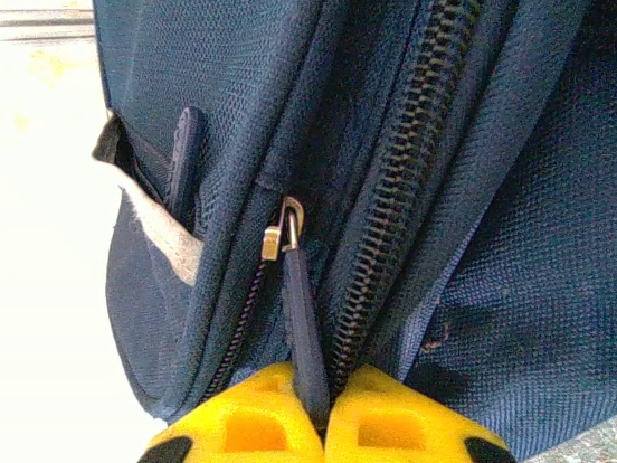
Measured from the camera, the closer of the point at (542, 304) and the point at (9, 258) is the point at (542, 304).
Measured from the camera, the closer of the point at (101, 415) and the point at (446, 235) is the point at (446, 235).
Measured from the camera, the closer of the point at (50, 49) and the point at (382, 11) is the point at (382, 11).
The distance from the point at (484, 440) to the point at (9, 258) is 66 centimeters.
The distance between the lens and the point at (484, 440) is 6 centimeters.
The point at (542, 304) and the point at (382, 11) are 7 centimeters apart.
